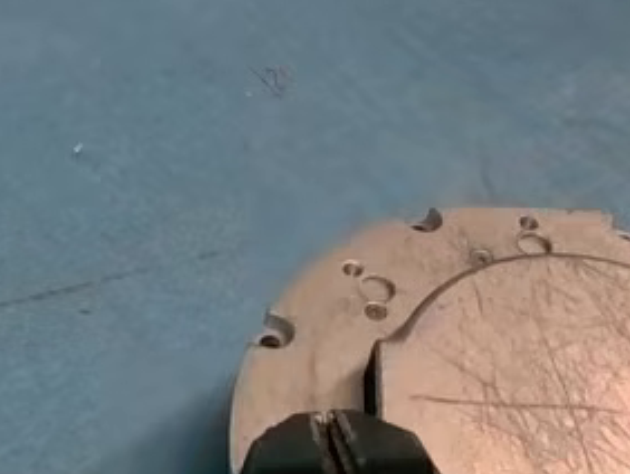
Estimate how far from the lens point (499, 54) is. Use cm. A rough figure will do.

29cm.

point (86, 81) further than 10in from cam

No.

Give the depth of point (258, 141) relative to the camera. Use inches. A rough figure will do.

8in.

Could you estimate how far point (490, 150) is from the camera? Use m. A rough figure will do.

0.25m.

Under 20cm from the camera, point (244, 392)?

Yes.

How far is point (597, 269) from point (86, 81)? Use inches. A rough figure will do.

5in.

